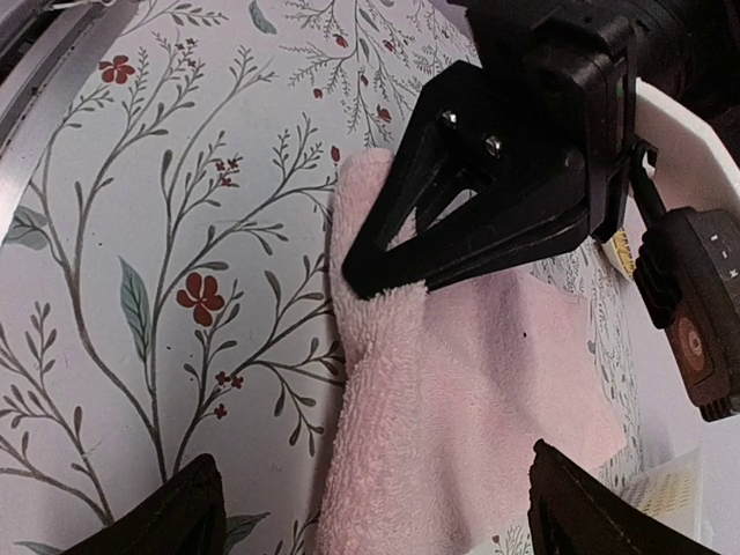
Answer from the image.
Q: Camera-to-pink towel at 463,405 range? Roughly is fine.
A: 172 mm
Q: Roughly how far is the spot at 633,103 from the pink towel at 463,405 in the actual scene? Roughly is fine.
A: 141 mm
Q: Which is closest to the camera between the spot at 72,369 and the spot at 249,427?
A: the spot at 72,369
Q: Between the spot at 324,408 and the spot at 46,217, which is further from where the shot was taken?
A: the spot at 324,408
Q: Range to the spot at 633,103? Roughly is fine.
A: 89 mm
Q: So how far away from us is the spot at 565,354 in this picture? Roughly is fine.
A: 275 mm
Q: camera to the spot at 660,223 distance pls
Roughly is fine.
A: 80 mm
